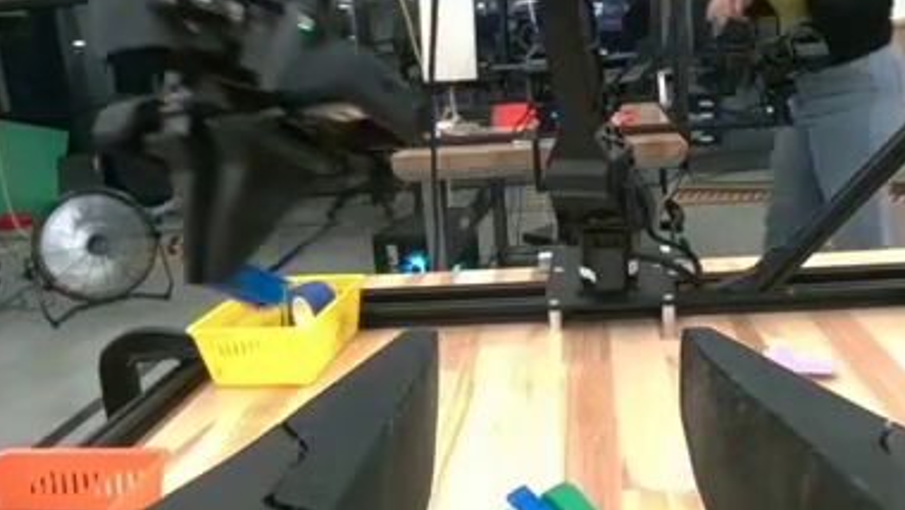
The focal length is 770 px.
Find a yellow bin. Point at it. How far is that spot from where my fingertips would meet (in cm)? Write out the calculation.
Where the fingertips would meet: pixel (564, 359), depth ≈ 11.0 cm
Yellow bin: pixel (258, 351), depth ≈ 65.1 cm
Forward = object depth − fingertip depth = 65.1 − 11.0 = 54.1 cm
Right of the fingertips ≈ -20.9 cm
Down from the fingertips ≈ 8.8 cm
Distance = √(forward² + right² + down²) = √(54.1² + (-20.9)² + 8.8²) = 58.7 cm
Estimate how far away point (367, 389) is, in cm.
8.3
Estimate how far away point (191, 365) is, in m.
0.676
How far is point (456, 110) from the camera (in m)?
2.355
